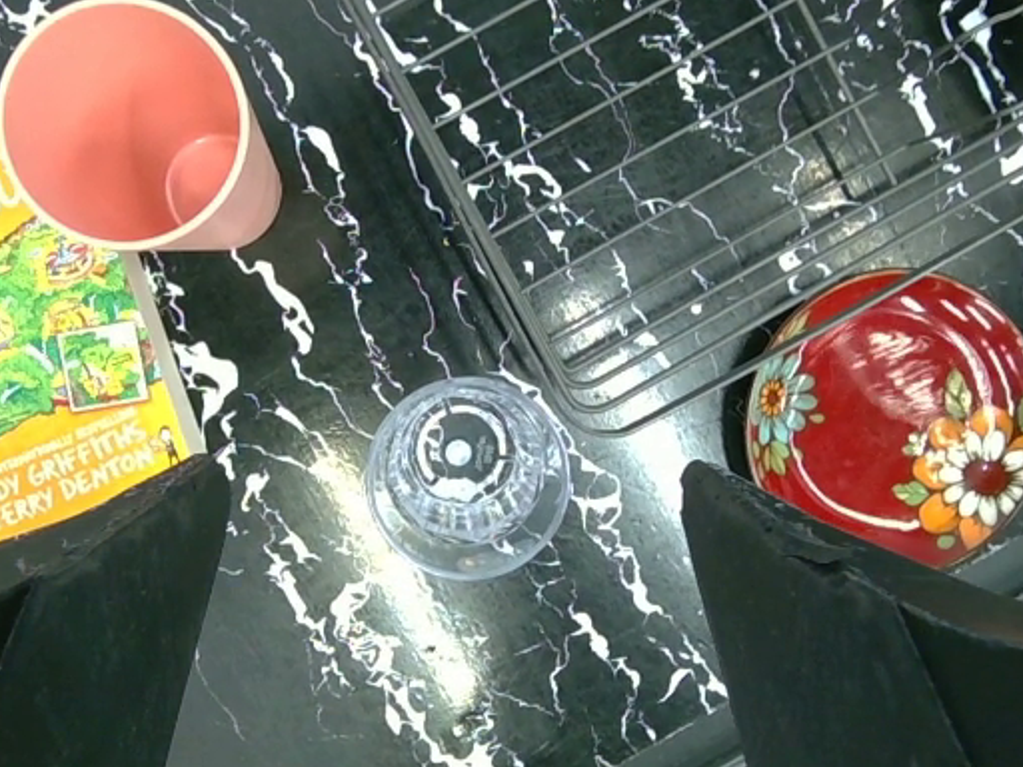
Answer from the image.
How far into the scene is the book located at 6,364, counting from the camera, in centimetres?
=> 37.3cm
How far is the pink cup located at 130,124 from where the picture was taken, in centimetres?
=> 34.4cm
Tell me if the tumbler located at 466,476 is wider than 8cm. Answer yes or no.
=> Yes
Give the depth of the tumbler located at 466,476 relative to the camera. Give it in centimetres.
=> 40.6cm
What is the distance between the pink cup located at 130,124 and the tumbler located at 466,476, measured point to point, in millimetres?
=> 230mm
